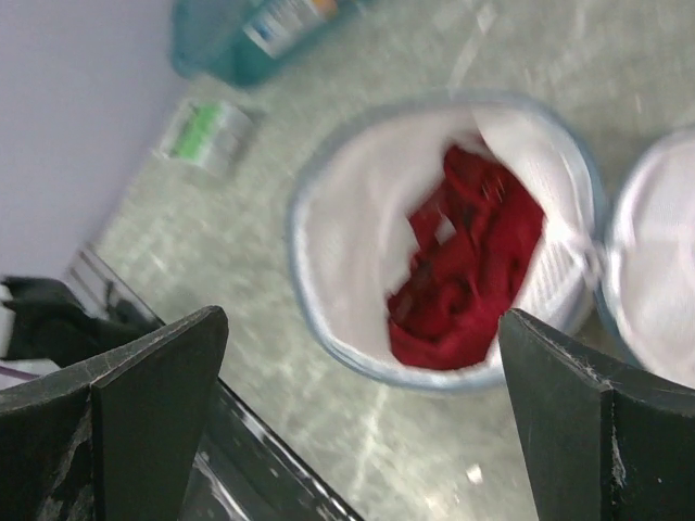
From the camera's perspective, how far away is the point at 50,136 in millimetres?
687

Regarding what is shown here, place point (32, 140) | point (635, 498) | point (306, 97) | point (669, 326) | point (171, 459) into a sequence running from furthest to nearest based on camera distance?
1. point (32, 140)
2. point (306, 97)
3. point (669, 326)
4. point (171, 459)
5. point (635, 498)

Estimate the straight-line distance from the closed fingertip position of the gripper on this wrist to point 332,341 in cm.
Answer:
8.9

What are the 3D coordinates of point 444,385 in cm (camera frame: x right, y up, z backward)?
(4.4, -5.7, -21.1)

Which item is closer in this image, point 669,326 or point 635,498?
point 635,498

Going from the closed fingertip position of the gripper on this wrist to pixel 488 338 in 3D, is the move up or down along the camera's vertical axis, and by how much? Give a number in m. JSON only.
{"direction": "down", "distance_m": 0.021}

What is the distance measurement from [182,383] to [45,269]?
74.9cm

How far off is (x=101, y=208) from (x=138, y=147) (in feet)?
0.371

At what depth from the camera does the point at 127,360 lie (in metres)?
0.100

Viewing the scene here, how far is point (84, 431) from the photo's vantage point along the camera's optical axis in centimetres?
8.2

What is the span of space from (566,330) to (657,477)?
0.512 ft

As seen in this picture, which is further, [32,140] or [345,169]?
[32,140]

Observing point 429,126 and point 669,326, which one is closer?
point 669,326

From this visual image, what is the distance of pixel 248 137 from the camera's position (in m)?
0.598

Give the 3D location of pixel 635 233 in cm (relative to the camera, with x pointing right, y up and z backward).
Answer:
(13.7, 1.3, -21.4)

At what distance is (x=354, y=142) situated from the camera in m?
0.277

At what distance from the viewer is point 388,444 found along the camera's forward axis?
1.118 ft

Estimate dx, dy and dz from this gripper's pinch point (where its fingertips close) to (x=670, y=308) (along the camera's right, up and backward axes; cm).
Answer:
(14.1, -0.4, -5.2)

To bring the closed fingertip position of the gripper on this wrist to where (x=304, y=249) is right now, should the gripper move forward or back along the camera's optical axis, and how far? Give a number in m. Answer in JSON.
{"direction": "forward", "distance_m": 0.119}

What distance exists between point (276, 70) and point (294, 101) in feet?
0.238

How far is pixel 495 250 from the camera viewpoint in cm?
31.1

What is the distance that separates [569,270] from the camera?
0.208 m

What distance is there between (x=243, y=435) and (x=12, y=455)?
38.8cm

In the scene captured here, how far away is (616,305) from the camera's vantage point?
0.207 meters

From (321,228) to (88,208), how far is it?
61.0 centimetres

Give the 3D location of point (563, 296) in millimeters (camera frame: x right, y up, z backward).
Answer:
(98, -16, -207)

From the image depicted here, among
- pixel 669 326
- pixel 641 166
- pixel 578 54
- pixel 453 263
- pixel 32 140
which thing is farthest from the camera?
pixel 32 140
